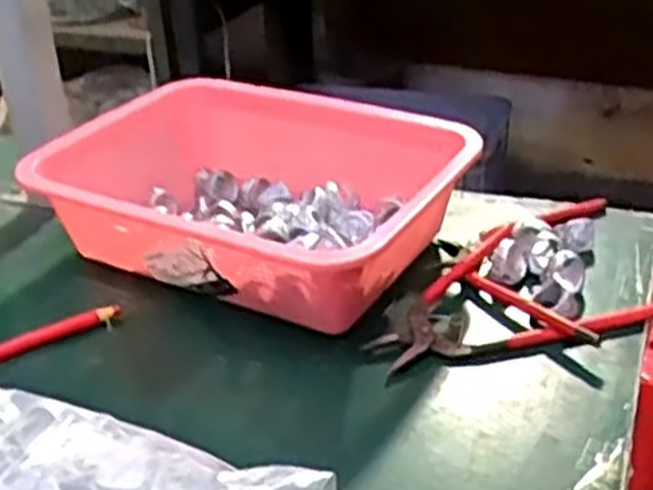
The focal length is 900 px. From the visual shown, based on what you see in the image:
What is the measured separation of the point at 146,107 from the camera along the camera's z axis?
664 mm

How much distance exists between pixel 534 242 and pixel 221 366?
21.3 centimetres

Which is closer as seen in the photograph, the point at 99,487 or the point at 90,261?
the point at 99,487

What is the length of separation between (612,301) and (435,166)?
0.144m

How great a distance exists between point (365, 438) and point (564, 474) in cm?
10.0

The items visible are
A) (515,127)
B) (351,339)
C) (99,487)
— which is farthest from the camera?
(515,127)

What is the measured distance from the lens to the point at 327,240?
48.3 cm

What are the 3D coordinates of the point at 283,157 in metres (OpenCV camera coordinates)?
(-0.032, -0.065, 0.667)

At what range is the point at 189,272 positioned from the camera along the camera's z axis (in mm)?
547

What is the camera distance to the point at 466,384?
483 millimetres

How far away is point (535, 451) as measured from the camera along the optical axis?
44.4 cm

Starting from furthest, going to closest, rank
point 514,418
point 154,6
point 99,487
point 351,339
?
point 154,6, point 351,339, point 514,418, point 99,487

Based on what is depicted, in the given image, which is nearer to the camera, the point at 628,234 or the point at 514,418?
the point at 514,418

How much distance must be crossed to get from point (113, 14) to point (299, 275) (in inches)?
58.05

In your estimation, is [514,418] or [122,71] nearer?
[514,418]

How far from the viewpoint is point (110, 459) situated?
40.9 cm

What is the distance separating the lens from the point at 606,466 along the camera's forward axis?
42.7cm

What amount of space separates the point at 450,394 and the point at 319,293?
0.294 feet

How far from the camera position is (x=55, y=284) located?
601 mm

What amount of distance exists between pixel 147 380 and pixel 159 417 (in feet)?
0.092

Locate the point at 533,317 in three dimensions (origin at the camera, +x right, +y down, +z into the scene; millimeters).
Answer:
(120, 42, 520)

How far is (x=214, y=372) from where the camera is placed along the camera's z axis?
50.9 cm

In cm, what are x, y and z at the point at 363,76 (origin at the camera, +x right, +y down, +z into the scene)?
(9.1, -41.7, 223.8)
